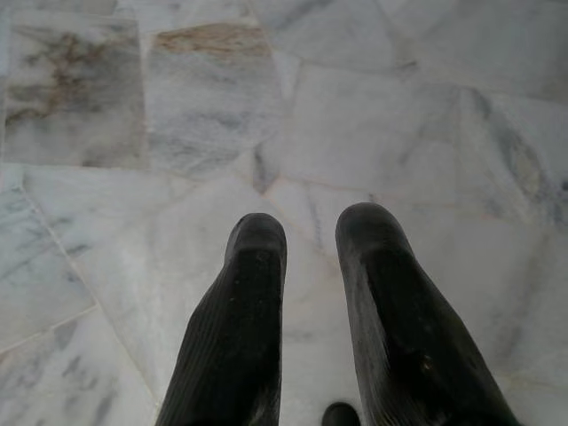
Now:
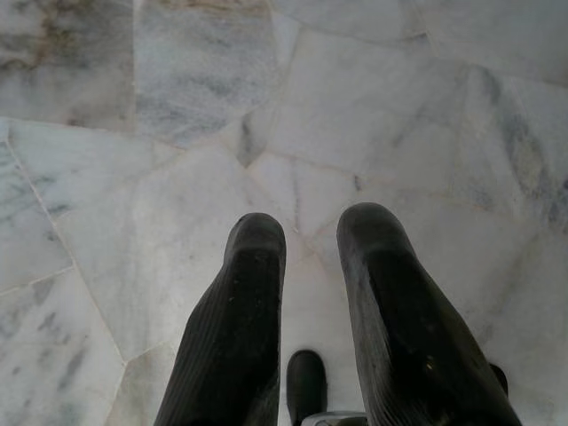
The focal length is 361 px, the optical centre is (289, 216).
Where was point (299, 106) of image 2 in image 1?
[307, 133]
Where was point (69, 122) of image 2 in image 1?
[84, 163]
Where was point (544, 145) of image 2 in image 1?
[538, 152]
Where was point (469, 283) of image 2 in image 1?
[490, 288]
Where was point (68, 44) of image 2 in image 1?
[79, 91]
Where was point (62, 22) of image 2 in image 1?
[72, 72]
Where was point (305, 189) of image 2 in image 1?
[323, 210]
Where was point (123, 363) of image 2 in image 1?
[155, 404]
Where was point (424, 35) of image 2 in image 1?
[414, 63]
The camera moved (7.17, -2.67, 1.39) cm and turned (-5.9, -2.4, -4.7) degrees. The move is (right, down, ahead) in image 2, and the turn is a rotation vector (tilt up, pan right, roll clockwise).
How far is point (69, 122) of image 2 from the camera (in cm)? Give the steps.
Same point in image 1: (84, 163)
Lens distortion: small
With the camera's turn undone = (84, 163) rotated by (5.9, 2.4, 4.7) degrees = (106, 110)
Disparity in x = 106 - 69 = 37 px
Pixels from centre = 106 - 289 = -183 px
Depth = (focal length * move right - pixels from centre * move ahead) / disparity = (361 * 7.17 - (-183) * 1.39) / 37 = (2588.37 - (-254.37)) / 37 = 2842.74 / 37 = 76.8 cm
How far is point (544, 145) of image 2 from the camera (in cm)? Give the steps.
Same point in image 1: (538, 152)
Lens distortion: small
With the camera's turn undone = (538, 152) rotated by (5.9, 2.4, 4.7) degrees = (573, 133)
Disparity in x = 573 - 544 = 29 px
Pixels from centre = 573 - 289 = 284 px
Depth = (focal length * move right - pixels from centre * move ahead) / disparity = (361 * 7.17 - 284 * 1.39) / 29 = (2588.37 - 394.76) / 29 = 2193.61 / 29 = 75.6 cm
